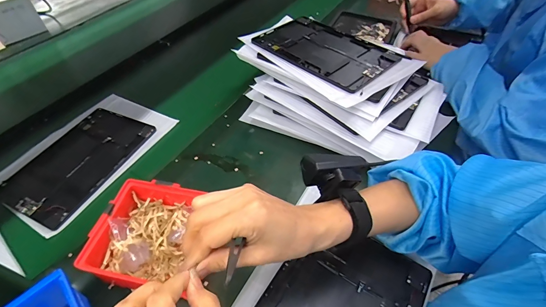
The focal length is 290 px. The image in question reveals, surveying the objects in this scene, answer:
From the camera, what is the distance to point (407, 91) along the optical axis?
1.660 ft

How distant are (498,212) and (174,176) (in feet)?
1.312

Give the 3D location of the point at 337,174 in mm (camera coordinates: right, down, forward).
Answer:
(66, 22, 308)

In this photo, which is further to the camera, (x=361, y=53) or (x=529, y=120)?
(x=361, y=53)

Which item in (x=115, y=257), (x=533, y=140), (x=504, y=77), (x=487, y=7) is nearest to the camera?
(x=115, y=257)

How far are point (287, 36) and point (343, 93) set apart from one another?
20.1cm

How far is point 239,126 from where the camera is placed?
21.16 inches

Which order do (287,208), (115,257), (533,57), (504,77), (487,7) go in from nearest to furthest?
(287,208) < (115,257) < (533,57) < (504,77) < (487,7)

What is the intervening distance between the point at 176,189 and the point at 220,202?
147mm

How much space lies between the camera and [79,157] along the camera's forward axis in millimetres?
493

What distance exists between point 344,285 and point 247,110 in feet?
1.090

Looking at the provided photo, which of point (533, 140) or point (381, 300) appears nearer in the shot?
point (381, 300)

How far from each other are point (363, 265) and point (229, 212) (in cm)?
22.2

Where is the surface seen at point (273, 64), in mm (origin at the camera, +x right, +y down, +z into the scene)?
(0, -158, 516)

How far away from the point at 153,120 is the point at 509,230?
1.762 ft

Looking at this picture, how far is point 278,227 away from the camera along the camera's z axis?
0.233 meters

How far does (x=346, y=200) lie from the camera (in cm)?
30.0

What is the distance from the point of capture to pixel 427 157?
32.9 cm

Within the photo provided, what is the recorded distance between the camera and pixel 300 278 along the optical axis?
14.05 inches

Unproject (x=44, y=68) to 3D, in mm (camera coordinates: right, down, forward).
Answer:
(-709, -262, 855)

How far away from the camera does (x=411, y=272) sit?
364 mm

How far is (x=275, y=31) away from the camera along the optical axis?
59.2cm

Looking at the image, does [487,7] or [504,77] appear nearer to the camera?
[504,77]
